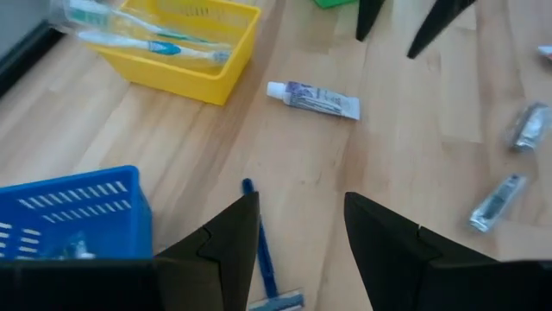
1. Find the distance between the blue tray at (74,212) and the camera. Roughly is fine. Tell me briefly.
Looks like 228 millimetres.
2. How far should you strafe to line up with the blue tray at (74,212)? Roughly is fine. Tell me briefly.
Approximately 179 millimetres to the left.
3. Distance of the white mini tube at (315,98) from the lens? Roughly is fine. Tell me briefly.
About 290 millimetres.
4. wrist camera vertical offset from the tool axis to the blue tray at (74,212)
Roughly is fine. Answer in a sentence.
Shift 64 millimetres down to line up.
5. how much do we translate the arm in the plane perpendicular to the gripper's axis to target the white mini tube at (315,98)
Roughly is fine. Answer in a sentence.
Slide 27 millimetres to the right and 14 millimetres up.
